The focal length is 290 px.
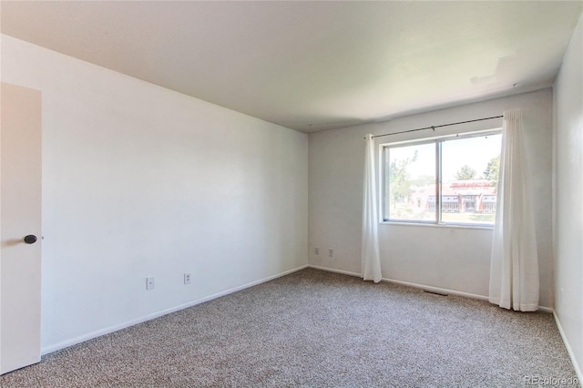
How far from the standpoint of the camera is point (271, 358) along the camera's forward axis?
215cm

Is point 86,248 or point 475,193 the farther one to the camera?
point 475,193

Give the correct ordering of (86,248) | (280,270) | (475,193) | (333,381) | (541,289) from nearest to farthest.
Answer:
1. (333,381)
2. (86,248)
3. (541,289)
4. (475,193)
5. (280,270)

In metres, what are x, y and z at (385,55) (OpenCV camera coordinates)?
(0.75, -1.11, 2.28)

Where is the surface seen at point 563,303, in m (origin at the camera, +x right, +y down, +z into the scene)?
(2.31, 0.93, 2.43)

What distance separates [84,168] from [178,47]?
1281mm

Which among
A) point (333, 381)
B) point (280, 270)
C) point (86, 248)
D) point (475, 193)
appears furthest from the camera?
point (280, 270)

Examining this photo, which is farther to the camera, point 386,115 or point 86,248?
point 386,115

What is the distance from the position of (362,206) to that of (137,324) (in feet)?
10.6

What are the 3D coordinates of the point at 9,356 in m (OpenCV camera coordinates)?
(-1.94, 1.12, 1.97)

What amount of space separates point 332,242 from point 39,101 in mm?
3918

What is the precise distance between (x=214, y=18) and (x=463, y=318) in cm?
339

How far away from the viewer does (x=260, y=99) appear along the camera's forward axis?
3309 mm

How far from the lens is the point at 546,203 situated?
9.86ft

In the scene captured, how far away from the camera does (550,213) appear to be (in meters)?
2.98

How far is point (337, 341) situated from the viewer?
2.41 meters

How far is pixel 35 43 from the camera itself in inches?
84.4

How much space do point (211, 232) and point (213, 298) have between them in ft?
2.55

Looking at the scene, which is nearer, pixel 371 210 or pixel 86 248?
pixel 86 248

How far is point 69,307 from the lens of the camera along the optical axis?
2.32 metres

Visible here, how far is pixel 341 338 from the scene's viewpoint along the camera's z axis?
2461 mm

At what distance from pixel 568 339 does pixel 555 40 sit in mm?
2259

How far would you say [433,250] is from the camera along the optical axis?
3.76 metres
